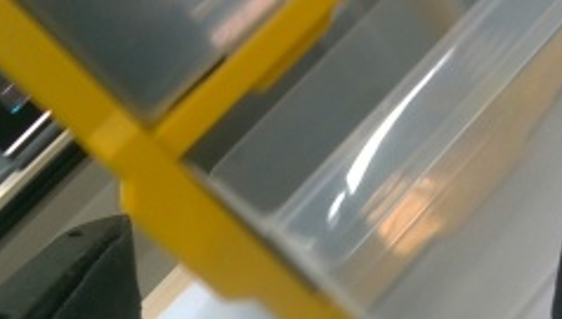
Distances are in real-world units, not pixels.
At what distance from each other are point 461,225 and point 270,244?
0.288ft

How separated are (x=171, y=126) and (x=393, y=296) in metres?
0.118

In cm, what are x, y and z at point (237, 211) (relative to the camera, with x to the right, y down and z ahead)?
(-1.6, 1.9, 18.7)

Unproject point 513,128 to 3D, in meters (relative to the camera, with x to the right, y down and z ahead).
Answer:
(0.101, -0.013, 0.222)

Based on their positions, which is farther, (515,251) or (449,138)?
(515,251)

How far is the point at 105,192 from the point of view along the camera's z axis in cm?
136.3

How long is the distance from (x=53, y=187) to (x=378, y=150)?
1364mm

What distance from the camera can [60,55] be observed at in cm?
16.0

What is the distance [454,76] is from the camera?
112 mm

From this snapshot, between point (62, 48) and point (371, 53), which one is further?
point (371, 53)

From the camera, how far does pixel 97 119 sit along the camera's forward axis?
0.166m

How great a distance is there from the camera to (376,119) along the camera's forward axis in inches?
4.33

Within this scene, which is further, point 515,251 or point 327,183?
point 515,251

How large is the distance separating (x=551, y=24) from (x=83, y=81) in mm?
131

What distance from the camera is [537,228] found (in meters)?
0.194

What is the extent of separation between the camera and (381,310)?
21.6cm

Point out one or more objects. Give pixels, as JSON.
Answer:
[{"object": "drawer", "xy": [454, 161]}]

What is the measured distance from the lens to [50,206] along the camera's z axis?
133.2 cm
